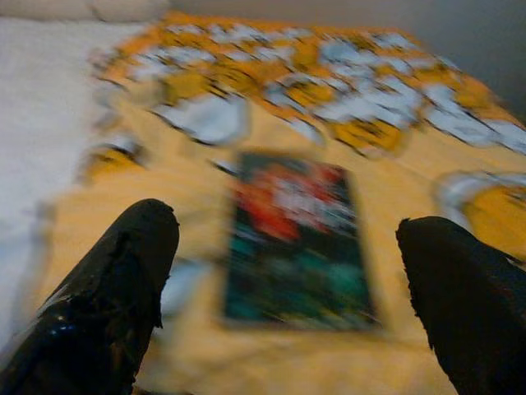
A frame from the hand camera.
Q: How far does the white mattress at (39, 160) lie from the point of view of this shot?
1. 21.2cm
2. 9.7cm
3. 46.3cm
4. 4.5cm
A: 3. 46.3cm
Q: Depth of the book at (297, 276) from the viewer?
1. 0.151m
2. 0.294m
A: 2. 0.294m
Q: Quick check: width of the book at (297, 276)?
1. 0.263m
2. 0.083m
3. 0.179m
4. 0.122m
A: 4. 0.122m
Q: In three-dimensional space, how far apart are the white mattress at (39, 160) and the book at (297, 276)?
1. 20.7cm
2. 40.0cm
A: 2. 40.0cm
